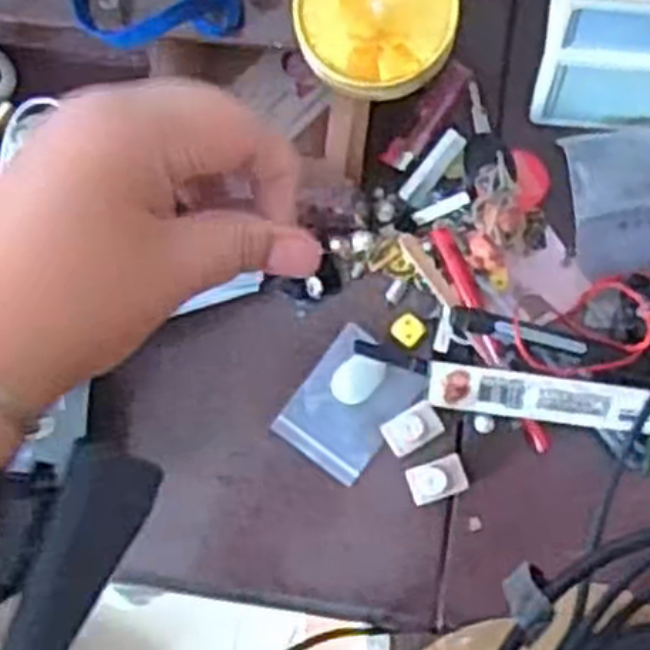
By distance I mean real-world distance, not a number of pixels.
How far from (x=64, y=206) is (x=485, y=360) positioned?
0.363 meters

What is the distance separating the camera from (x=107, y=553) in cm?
31.8

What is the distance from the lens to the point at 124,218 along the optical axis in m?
0.309

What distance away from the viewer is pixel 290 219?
1.126 ft

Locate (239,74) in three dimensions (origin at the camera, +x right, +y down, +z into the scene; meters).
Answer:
(-0.050, -0.148, 0.613)

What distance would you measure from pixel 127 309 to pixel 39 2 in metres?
0.323

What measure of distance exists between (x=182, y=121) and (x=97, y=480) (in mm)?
111

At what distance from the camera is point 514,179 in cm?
61.4

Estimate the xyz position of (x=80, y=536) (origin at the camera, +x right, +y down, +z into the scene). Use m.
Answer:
(-0.073, 0.063, 0.314)

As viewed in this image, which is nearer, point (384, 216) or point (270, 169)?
point (270, 169)

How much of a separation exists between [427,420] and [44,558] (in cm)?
31.7

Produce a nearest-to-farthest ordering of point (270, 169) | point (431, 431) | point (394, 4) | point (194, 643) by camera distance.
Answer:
point (270, 169) < point (394, 4) < point (431, 431) < point (194, 643)

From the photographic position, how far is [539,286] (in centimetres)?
62.4

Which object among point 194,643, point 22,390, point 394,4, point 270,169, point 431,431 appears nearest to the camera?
point 22,390

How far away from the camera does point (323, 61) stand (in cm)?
52.5

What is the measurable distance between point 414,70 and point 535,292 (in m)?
0.167

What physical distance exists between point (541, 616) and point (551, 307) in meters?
0.316

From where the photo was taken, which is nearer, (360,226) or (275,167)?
(275,167)

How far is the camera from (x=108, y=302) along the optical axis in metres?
0.311

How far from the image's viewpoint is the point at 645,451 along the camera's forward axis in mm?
591

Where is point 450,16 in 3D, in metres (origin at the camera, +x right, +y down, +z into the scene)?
(0.063, -0.156, 0.522)

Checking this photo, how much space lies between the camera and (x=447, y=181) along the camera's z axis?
63.7 centimetres

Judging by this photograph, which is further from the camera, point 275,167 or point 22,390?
point 275,167
